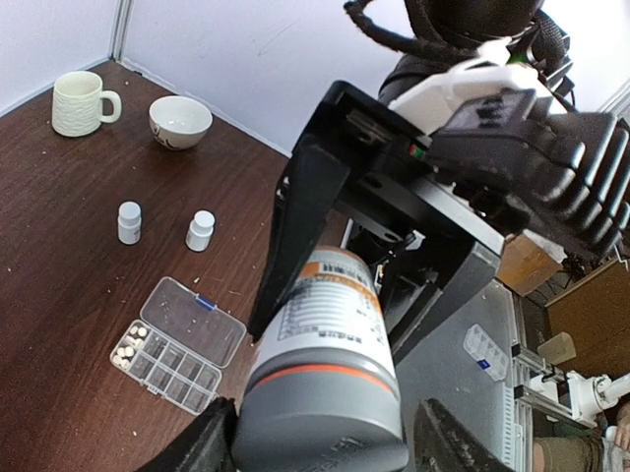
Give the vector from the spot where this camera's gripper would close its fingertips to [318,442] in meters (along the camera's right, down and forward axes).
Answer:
(-0.003, -0.003, -0.019)

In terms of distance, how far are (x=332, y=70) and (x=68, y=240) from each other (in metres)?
0.560

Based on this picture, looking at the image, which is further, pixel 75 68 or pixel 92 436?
pixel 75 68

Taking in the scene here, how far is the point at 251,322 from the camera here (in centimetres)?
12.6

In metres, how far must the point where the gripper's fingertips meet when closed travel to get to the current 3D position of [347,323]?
0.031

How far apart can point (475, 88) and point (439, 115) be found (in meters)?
0.030

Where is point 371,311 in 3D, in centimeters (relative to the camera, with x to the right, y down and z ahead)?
(1.7, 2.4, 12.0)

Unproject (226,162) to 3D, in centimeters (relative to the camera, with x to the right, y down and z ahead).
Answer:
(-18.5, -15.9, 59.9)

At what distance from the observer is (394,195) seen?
126 millimetres

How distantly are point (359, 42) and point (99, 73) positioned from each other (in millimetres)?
582

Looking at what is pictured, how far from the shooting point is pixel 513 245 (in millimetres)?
748

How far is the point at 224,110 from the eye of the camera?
71.8 centimetres

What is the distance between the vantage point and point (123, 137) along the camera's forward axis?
1.672 feet

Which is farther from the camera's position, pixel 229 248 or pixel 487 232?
pixel 229 248

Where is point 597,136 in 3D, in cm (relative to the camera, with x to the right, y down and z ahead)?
(4.8, -1.9, 4.2)

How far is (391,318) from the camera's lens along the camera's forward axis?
153 millimetres

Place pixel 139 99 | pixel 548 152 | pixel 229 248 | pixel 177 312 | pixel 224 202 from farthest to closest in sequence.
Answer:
1. pixel 139 99
2. pixel 224 202
3. pixel 229 248
4. pixel 177 312
5. pixel 548 152

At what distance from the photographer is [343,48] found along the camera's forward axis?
568 mm

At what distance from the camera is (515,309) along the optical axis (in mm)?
804

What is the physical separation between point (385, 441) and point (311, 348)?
0.111 feet

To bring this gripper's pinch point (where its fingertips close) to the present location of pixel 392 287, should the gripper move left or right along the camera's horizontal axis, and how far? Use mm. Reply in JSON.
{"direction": "right", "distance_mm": 33}

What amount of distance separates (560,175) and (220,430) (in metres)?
0.099

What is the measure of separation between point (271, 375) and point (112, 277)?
392 millimetres

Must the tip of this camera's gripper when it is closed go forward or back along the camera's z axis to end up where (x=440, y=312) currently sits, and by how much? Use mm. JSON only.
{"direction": "forward", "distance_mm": 39}

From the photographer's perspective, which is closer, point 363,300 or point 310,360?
point 310,360

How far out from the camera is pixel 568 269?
331.5 cm

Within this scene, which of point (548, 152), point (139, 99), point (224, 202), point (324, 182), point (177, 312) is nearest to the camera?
point (548, 152)
